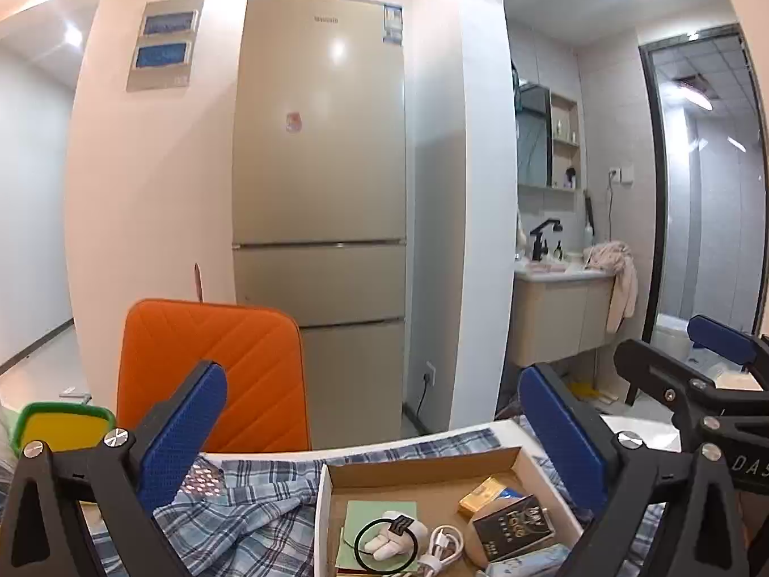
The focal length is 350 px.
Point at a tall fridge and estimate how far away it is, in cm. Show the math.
Pixel: (320, 133)
Edges: (233, 221), (405, 221)
Apparent span = 405 − 233 = 172 px
True span ≈ 50.6 cm
Depth = focal length × true span / apparent span = 350 × 50.6 / 172 = 103.0 cm
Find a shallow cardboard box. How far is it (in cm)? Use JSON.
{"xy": [436, 484], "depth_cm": 34.7}
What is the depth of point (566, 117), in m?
1.760
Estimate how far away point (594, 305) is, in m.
1.445
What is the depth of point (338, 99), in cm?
94.6
